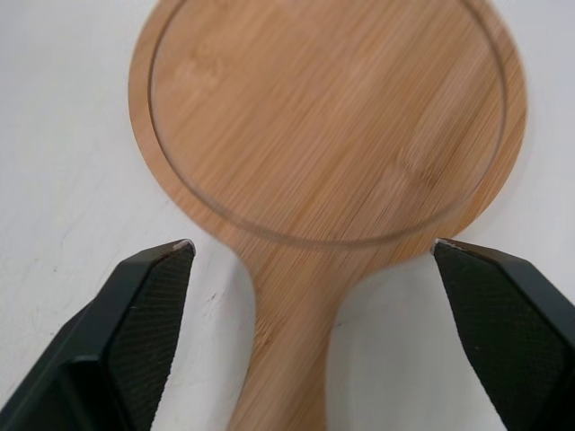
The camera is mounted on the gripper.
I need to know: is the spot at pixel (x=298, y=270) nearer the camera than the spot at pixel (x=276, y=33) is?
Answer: Yep.
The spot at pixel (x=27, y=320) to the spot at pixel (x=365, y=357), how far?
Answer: 140 mm.
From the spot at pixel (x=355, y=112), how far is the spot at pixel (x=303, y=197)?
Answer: 48 mm.
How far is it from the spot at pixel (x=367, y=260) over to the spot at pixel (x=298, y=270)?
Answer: 29 mm.
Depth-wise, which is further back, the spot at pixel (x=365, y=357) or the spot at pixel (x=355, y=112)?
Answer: The spot at pixel (x=355, y=112).
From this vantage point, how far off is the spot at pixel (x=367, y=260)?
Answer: 146 mm.
